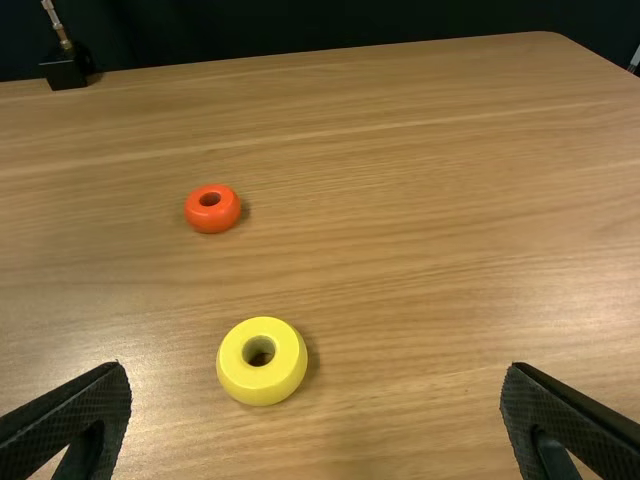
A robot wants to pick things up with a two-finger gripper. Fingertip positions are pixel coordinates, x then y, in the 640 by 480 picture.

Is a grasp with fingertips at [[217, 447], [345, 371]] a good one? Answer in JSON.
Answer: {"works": false, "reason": "slips"}

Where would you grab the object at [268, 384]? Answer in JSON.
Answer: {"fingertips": [[203, 389], [323, 349]]}

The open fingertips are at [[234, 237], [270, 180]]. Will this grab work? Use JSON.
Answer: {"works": false, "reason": "slips"}

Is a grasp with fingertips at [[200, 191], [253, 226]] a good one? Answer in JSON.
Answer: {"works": true}

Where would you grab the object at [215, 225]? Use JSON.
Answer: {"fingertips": [[173, 226], [254, 205]]}

